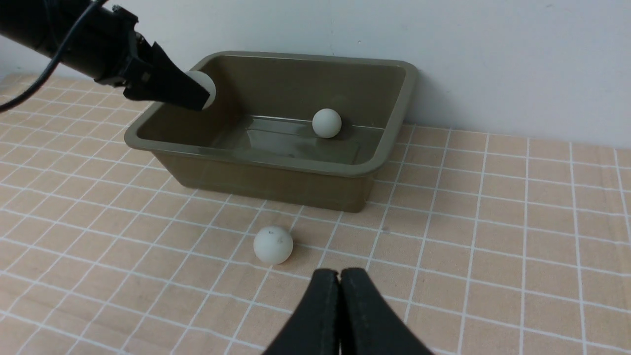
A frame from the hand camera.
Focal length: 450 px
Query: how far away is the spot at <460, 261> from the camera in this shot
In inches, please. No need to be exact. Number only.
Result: 17
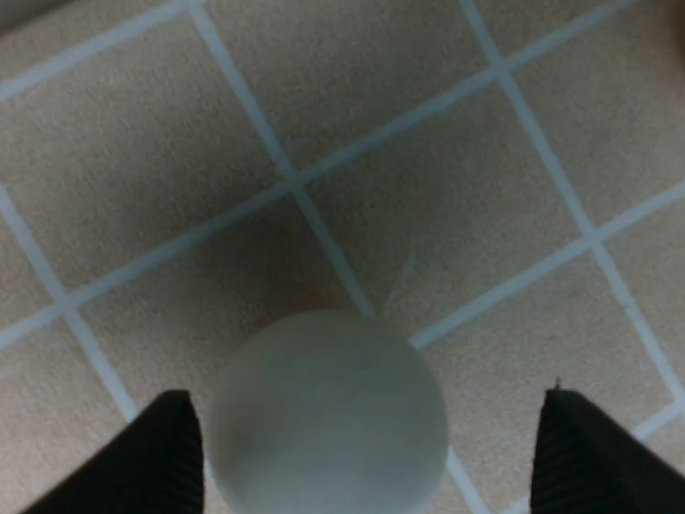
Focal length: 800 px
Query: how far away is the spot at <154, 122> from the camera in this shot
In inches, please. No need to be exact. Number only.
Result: 6
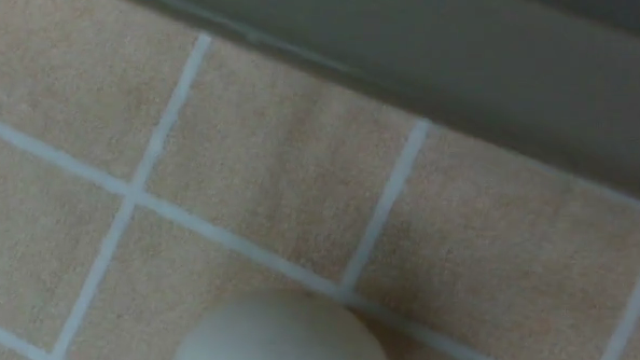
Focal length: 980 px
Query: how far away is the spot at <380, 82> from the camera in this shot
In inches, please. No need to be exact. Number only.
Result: 4
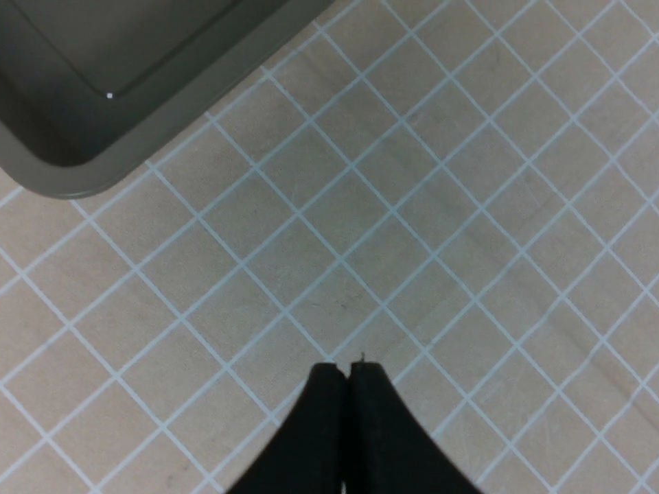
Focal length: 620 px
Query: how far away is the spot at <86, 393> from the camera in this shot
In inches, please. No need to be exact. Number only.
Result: 14
